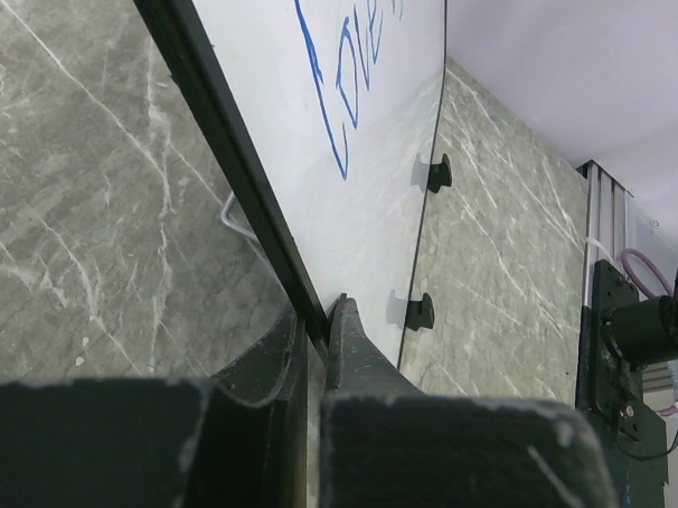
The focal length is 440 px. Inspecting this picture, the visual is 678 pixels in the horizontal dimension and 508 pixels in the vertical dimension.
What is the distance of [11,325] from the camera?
22.1 centimetres

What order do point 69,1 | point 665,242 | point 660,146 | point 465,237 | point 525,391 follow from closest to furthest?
point 69,1 → point 525,391 → point 465,237 → point 660,146 → point 665,242

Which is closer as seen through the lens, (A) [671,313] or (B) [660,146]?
(A) [671,313]

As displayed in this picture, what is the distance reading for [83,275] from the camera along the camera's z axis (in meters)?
0.246

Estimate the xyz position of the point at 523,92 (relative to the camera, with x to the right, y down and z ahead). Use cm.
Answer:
(24.3, -21.4, 57.2)

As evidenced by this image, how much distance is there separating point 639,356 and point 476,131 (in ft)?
0.974

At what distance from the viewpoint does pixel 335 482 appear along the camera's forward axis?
0.030m

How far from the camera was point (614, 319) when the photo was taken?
454mm

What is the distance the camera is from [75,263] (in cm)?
24.7

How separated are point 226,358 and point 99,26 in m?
0.260

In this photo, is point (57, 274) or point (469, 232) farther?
point (469, 232)

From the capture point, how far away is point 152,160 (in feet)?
0.972

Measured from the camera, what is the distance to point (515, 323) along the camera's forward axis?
1.333 ft

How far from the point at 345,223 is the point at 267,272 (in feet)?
0.511

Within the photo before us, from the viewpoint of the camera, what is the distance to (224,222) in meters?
0.302

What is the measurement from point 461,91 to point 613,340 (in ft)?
1.091

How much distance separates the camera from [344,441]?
3.2 cm

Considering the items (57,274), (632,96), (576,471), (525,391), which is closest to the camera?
(576,471)

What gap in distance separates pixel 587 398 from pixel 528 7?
43.3 cm

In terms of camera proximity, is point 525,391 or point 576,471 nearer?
point 576,471

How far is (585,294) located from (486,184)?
0.167 meters

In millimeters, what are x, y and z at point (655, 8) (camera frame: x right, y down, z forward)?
(342, -266, 466)

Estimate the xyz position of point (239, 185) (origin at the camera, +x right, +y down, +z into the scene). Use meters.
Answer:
(-0.021, -0.014, 0.092)
